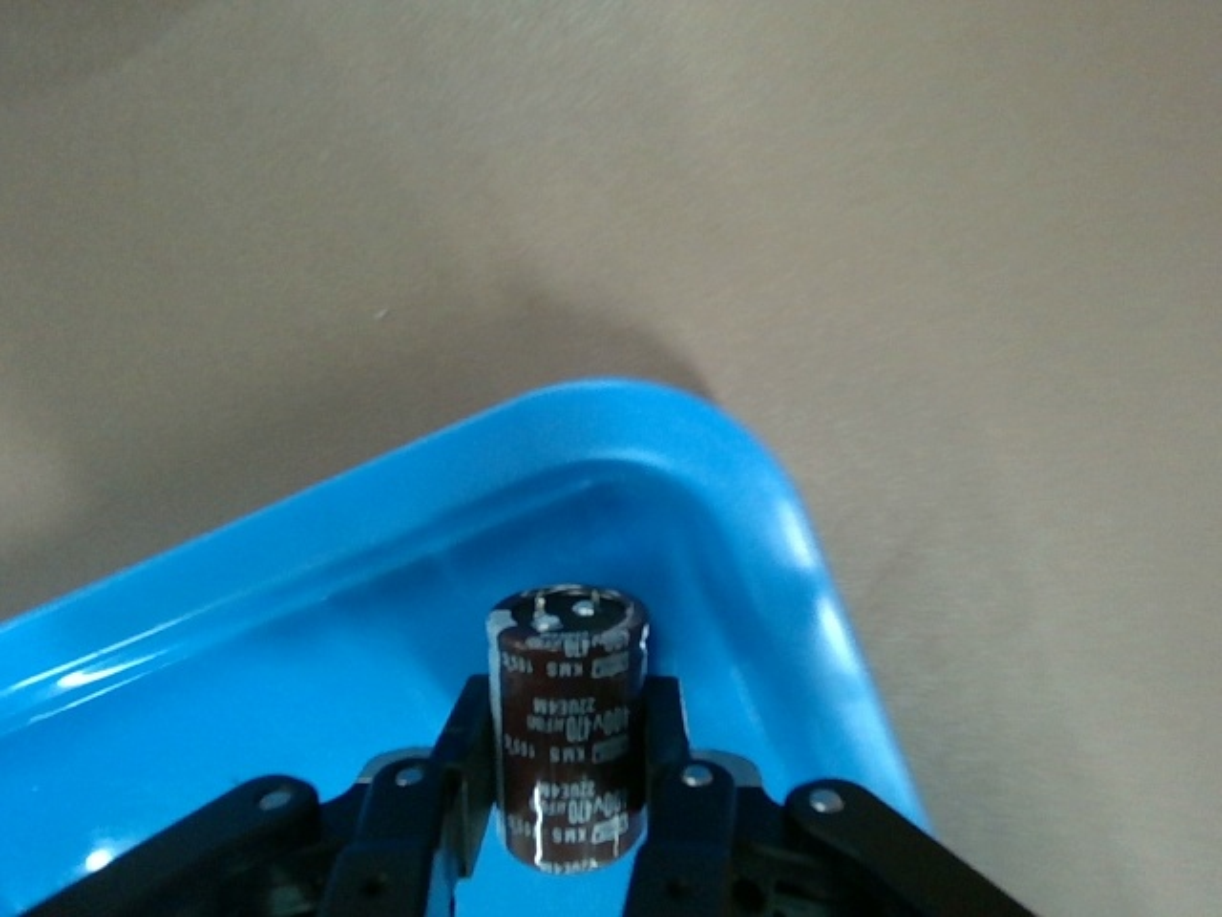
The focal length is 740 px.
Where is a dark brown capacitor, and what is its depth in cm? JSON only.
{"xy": [569, 728], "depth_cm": 12.8}
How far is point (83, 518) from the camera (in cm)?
16.1
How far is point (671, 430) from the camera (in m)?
0.121
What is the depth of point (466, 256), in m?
0.145
